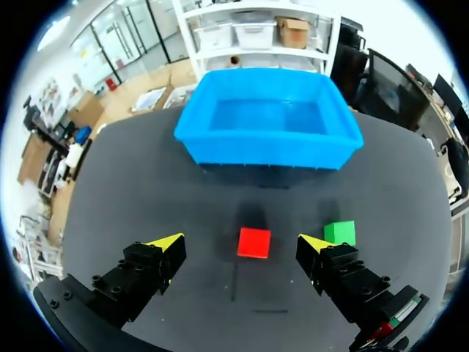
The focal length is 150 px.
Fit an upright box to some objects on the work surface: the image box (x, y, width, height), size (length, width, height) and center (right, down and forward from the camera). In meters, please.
- blue plastic bin: [174, 68, 189, 101], [0.228, 0.172, 0.071], [0.053, -0.100, 0.216] m

